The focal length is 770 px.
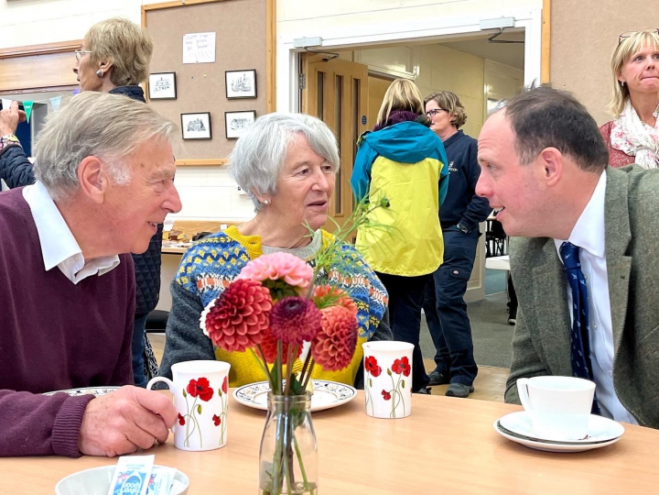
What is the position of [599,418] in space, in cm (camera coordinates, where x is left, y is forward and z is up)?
(-46, 130, -29)

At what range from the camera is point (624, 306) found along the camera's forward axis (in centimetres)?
156

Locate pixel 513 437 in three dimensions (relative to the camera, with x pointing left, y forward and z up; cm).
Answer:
(-28, 118, -29)

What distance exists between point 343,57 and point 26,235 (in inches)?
227

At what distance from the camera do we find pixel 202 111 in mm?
5988

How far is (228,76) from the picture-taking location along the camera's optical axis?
582 centimetres

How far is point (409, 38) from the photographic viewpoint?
16.8 ft

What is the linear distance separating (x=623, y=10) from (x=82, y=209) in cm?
387

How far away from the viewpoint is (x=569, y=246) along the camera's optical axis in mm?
1718

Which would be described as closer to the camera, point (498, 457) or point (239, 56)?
point (498, 457)

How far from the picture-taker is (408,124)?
381cm

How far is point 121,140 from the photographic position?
5.05 ft

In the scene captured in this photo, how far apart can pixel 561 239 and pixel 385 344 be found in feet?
1.82

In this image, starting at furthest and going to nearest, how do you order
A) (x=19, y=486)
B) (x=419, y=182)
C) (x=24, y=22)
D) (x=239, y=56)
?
(x=24, y=22) → (x=239, y=56) → (x=419, y=182) → (x=19, y=486)

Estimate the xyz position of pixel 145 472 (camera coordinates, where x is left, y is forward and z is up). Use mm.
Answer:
(241, 1003, -294)

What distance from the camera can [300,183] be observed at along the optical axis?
2055 millimetres

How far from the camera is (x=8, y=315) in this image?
1405mm

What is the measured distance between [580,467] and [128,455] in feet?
2.22

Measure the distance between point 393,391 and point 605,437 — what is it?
1.19 feet

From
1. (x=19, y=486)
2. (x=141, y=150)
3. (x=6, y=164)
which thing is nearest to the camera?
(x=19, y=486)

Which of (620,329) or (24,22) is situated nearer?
(620,329)

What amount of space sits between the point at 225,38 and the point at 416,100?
7.98 feet

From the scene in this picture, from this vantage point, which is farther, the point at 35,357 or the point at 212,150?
the point at 212,150
